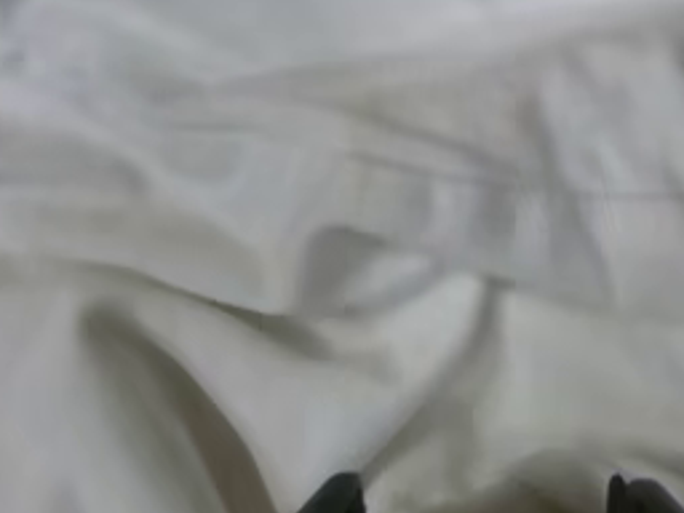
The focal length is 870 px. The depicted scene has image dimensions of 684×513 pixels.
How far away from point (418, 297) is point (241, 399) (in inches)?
1.29

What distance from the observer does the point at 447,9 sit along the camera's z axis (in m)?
0.133

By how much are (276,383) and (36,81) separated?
71mm

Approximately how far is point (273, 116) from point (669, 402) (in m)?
0.074

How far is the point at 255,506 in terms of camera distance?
141mm

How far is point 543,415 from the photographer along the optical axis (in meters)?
0.127

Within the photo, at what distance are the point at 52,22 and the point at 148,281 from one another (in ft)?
0.158

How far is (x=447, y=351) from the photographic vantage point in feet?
0.428

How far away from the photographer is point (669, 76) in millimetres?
114

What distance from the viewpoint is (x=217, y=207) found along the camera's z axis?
146mm

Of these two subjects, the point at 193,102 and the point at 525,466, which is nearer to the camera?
the point at 525,466

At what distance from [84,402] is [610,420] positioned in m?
0.083

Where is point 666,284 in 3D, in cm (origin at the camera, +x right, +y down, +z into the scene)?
(4.5, 0.4, 11.4)

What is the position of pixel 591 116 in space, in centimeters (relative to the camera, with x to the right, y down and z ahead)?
(3.6, -2.0, 11.9)

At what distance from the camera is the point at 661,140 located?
0.115m

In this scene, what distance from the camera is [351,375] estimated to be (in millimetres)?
136

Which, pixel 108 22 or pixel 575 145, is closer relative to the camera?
pixel 575 145

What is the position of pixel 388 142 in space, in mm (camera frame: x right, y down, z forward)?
(7, -17, 128)

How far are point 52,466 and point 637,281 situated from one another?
0.096m

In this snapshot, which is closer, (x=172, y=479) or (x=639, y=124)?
(x=639, y=124)

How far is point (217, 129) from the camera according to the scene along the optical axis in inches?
5.72
